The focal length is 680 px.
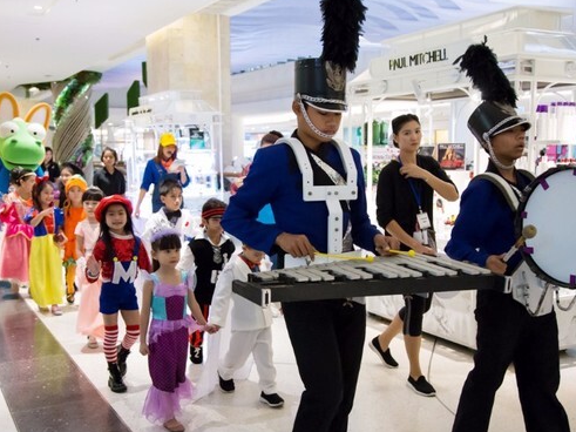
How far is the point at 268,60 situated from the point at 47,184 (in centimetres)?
1537

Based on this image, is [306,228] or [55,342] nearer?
[306,228]

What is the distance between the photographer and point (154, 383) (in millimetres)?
3447

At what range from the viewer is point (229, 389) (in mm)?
3939

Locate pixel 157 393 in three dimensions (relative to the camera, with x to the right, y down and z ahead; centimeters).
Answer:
(-66, 90, 342)

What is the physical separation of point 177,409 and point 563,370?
2409mm

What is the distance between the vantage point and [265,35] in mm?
16306

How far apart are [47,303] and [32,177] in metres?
1.25

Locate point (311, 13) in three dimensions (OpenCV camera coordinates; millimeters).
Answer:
(469, -4020, 13494)

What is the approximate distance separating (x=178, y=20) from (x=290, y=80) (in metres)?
7.85

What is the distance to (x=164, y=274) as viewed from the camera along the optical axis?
11.8 feet

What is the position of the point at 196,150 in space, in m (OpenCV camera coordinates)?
(-1.25, -0.89, 9.28)

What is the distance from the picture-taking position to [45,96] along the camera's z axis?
79.8ft

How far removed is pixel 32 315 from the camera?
6.03 m

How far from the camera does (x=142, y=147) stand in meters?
10.1

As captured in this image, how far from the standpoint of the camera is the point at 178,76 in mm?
11120

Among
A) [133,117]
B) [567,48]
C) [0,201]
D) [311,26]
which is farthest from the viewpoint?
[311,26]

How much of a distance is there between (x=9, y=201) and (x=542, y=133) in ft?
15.7

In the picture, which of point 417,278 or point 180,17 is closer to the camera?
point 417,278

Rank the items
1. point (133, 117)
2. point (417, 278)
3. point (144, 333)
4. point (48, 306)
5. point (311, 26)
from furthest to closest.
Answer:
point (311, 26) → point (133, 117) → point (48, 306) → point (144, 333) → point (417, 278)

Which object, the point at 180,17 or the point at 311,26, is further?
the point at 311,26

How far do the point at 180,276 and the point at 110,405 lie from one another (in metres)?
0.84

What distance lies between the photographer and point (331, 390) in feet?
7.39
